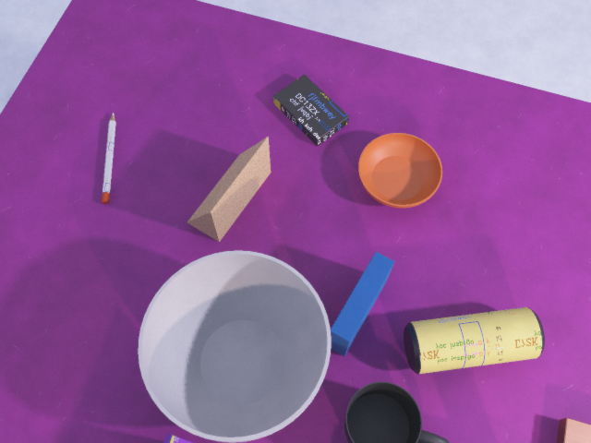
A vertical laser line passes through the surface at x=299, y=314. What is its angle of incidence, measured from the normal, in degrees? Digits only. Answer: 63
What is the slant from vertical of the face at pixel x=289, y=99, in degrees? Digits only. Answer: 90
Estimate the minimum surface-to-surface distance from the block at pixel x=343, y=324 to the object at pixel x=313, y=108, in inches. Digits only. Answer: 6.9
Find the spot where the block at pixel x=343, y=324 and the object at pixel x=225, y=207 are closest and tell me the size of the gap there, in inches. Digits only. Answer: 6.5
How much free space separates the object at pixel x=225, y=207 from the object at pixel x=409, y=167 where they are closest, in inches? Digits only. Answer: 4.1
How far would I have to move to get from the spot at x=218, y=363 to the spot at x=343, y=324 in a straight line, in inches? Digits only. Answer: 5.8
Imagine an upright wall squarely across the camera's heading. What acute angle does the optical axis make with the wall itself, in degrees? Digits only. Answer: 24
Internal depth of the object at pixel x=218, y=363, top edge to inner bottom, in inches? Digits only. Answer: 3.7
